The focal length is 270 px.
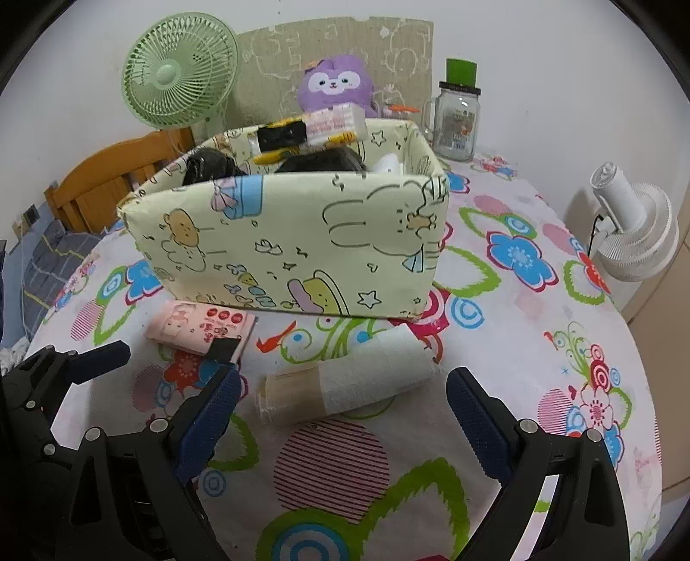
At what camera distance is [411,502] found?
0.097 meters

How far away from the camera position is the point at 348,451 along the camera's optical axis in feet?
0.388

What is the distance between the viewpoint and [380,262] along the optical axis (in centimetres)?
13.3

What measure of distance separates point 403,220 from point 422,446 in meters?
0.112

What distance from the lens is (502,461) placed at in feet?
0.188

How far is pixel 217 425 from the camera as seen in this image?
8.5 cm

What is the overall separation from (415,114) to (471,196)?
202 mm

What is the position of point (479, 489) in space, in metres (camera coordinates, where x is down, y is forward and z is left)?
(0.100, 0.096, -0.070)

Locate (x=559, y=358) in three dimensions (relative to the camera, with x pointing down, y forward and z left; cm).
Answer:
(4.5, 13.9, -15.5)

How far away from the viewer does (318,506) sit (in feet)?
0.324

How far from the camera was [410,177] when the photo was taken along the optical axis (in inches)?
3.96

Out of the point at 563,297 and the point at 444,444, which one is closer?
the point at 444,444

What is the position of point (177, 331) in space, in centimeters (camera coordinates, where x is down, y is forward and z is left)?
(2.5, 16.2, 11.8)

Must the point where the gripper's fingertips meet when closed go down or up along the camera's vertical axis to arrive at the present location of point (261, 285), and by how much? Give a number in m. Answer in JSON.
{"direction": "up", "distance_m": 0.043}

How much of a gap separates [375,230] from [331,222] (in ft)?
0.067

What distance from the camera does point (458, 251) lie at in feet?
0.713

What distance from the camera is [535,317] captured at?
165 millimetres

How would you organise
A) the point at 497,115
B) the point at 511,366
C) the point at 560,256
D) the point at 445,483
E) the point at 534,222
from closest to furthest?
the point at 445,483
the point at 511,366
the point at 560,256
the point at 534,222
the point at 497,115

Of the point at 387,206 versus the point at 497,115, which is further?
the point at 497,115

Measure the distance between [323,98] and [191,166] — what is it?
0.317m

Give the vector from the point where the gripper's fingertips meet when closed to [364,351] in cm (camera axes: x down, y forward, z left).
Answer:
(-0.6, 1.1, -1.1)

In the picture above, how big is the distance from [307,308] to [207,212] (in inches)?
3.34

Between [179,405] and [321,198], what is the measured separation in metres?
0.148

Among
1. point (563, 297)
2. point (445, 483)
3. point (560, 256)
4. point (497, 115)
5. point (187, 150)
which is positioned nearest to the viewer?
point (445, 483)

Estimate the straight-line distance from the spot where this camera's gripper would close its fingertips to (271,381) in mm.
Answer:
40

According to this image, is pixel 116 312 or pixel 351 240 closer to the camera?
pixel 351 240

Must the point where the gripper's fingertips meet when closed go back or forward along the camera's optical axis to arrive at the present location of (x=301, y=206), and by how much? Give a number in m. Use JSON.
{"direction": "back", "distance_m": 0.018}
